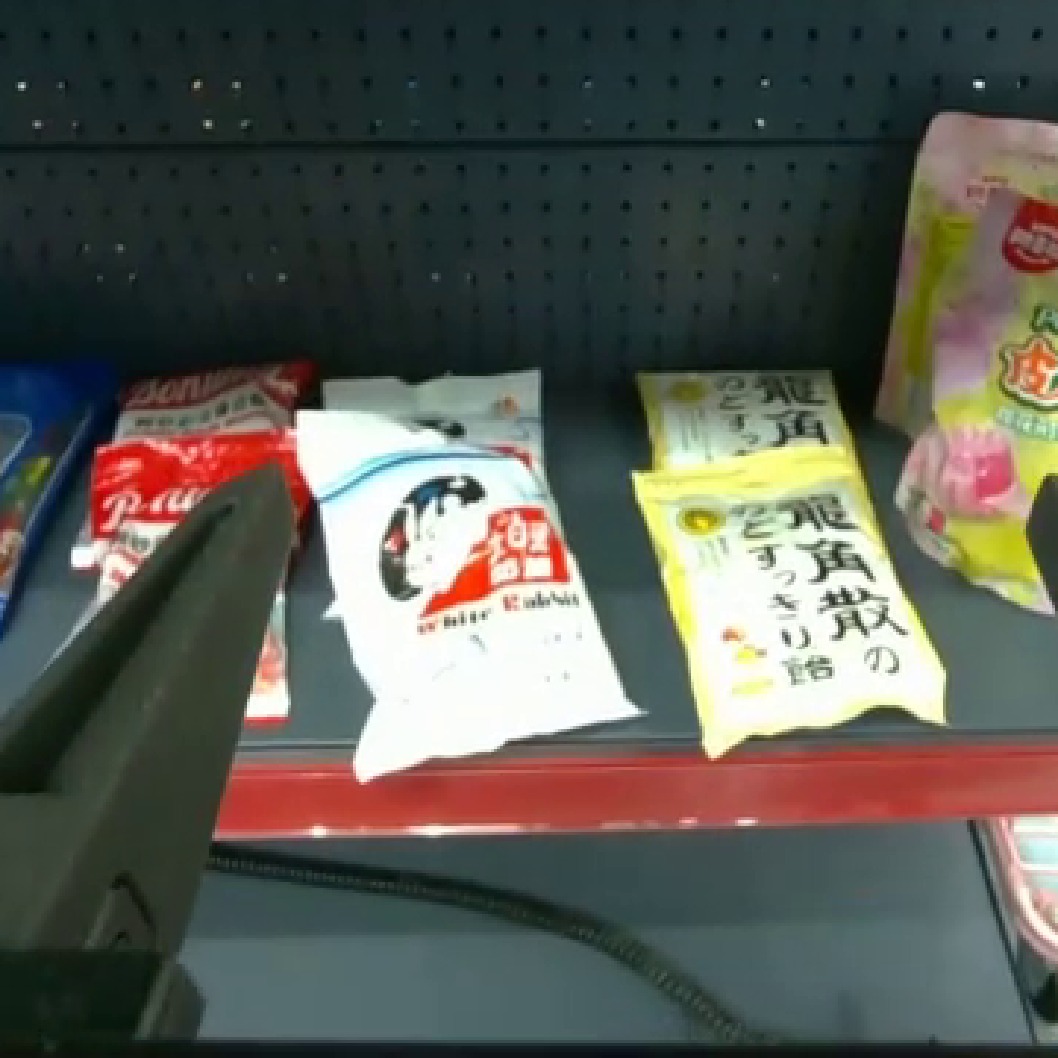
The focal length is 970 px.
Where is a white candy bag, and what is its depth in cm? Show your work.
Pixel: (474, 636)
Edges: (335, 596), (561, 543)
Size in the image = √((561 − 335)² + (596 − 543)²) = 232 px
True size ≈ 11.2 cm
Distance from the camera = focal length × true size ÷ size in the image = 970 × 11.2 ÷ 232 = 46.8 cm
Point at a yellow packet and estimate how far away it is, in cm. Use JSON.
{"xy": [809, 648], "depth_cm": 46.3}
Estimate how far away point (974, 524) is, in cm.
50.3
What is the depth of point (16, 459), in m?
0.54
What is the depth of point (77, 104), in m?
0.50
